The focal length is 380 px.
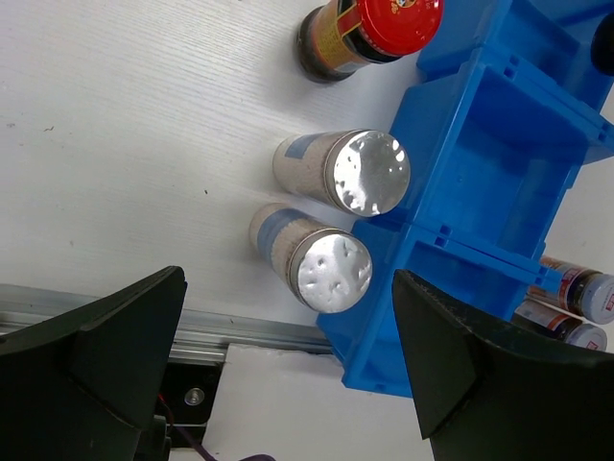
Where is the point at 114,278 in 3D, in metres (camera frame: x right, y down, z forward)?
(-0.173, 0.041, 0.351)

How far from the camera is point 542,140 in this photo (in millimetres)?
405

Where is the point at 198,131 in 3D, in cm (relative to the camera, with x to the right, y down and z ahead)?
(-9.4, -9.5, 34.7)

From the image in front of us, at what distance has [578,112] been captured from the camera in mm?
345

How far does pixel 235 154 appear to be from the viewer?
14.25 inches

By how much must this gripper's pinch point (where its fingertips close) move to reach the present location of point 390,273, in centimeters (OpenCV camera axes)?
(8.3, 1.6, 17.0)

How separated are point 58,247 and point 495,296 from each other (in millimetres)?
487

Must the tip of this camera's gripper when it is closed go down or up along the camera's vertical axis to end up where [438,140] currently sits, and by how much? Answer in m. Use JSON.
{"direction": "up", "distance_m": 0.094}

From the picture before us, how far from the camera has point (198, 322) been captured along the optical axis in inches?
15.27

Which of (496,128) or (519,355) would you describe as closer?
(519,355)

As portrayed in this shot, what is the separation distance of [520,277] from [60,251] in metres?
0.431

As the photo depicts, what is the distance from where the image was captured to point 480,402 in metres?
0.076

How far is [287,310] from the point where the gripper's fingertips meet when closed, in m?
0.276

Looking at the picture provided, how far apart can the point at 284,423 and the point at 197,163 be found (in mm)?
313

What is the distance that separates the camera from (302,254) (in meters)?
0.247

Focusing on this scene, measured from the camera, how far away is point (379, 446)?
50.1 cm

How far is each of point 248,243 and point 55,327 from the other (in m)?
0.299

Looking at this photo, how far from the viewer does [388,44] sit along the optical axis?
0.247m

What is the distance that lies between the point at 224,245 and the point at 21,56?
224 millimetres

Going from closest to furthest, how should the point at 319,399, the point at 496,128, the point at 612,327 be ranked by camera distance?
the point at 496,128, the point at 319,399, the point at 612,327

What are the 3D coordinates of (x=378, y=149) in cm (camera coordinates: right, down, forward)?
(5.1, -5.5, 24.5)

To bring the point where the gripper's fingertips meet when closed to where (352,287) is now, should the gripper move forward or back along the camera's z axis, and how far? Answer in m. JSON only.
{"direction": "forward", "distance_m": 0.110}

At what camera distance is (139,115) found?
12.92 inches

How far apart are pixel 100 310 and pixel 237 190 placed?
27.9cm

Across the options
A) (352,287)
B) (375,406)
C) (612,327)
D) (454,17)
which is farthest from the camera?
(612,327)

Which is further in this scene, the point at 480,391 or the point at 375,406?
the point at 375,406

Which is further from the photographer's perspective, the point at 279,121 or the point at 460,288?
the point at 460,288
